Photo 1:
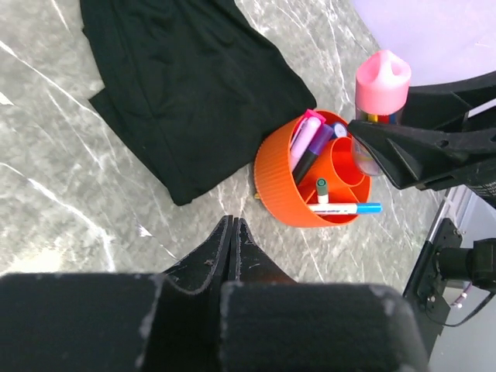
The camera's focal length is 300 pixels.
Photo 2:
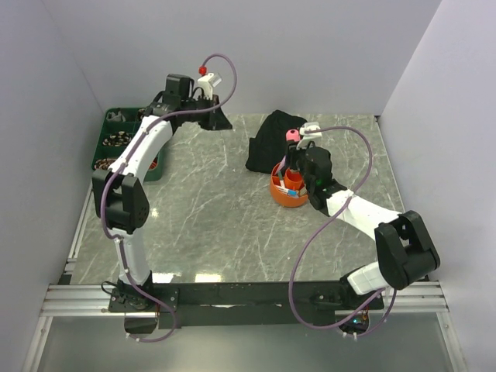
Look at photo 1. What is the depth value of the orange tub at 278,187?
Relative to the camera, the orange tub at 278,187 sits at a depth of 36.5 cm.
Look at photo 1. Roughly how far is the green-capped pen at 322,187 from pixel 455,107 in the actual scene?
From the green-capped pen at 322,187 to pixel 455,107 it is 14.6 cm.
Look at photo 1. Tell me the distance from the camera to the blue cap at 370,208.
The blue cap at 370,208 is at a depth of 37.3 cm.
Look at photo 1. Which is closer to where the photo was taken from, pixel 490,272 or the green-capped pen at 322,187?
Comparing pixel 490,272 and the green-capped pen at 322,187, the smaller distance from the camera belongs to the green-capped pen at 322,187.
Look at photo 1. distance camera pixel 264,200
The z-distance from the camera to pixel 264,200 is 40.1 cm.
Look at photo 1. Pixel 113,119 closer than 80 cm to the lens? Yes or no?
yes
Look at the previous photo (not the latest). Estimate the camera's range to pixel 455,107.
The camera sees pixel 455,107 at a depth of 26.6 cm.
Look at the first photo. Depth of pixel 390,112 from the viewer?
From where the picture was taken, pixel 390,112 is about 25.5 cm away.
